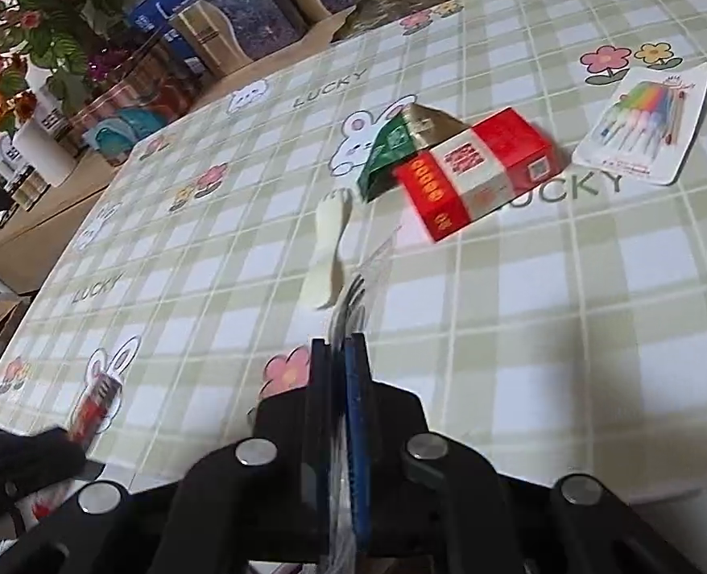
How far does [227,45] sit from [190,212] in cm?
52.3

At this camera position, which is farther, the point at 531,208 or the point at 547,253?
the point at 531,208

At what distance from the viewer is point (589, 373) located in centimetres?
19.6

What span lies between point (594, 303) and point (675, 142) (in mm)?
115

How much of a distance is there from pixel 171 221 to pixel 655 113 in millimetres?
459

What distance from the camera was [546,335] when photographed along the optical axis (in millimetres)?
218

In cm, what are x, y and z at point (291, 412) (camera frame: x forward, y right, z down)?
(9.7, -1.2, 2.5)

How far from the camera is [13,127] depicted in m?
1.035

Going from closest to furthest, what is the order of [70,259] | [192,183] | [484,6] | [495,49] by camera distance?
[495,49]
[484,6]
[192,183]
[70,259]

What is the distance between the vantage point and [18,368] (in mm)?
494

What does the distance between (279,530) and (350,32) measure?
74.0 centimetres

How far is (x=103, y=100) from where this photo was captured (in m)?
0.790

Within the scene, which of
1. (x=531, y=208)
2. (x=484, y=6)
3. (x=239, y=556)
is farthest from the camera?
(x=484, y=6)

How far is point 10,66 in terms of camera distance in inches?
36.12

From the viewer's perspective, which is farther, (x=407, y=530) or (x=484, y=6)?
(x=484, y=6)

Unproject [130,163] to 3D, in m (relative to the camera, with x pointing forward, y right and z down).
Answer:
(0.750, -0.373, -0.199)

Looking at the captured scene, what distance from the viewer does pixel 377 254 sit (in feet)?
1.017

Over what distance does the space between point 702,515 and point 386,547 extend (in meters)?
0.150

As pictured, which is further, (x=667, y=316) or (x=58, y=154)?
(x=58, y=154)

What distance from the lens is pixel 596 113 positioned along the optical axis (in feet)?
0.939

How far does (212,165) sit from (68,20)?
765 mm

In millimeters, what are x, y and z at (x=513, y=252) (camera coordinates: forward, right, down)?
(257, 86, -17)

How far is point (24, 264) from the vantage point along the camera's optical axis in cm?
135.7
